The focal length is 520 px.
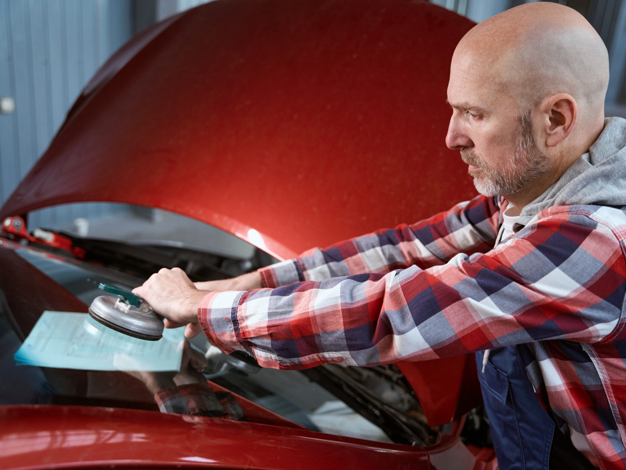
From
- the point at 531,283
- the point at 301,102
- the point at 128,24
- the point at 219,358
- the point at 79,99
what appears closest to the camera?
the point at 531,283

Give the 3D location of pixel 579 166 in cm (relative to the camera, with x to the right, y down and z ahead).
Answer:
(43, -11, 84)

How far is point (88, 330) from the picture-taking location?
99cm

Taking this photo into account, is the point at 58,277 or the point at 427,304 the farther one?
the point at 58,277

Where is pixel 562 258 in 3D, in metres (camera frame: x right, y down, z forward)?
(0.36, 0.03, 0.74)

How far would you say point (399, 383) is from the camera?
131 cm

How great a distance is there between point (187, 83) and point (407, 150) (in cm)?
69

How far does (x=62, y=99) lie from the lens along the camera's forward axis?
373 centimetres

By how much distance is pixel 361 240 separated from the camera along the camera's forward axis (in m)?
1.17

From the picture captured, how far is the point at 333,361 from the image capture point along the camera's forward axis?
0.84m

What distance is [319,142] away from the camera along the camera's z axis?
1314 mm

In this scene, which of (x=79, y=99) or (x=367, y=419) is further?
(x=79, y=99)

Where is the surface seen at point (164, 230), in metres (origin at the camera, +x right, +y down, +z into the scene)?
(-1.21, -0.04, 4.27)

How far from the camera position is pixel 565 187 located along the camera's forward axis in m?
0.83

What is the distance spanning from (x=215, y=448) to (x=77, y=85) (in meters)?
3.70

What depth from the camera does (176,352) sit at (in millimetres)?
1033

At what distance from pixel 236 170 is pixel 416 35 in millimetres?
610

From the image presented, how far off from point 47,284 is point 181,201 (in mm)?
355

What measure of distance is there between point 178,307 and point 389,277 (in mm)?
378

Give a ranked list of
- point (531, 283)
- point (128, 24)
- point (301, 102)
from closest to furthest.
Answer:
point (531, 283)
point (301, 102)
point (128, 24)

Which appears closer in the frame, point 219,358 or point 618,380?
point 618,380

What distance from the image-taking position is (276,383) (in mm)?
1092

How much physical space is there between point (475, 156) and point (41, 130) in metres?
3.58
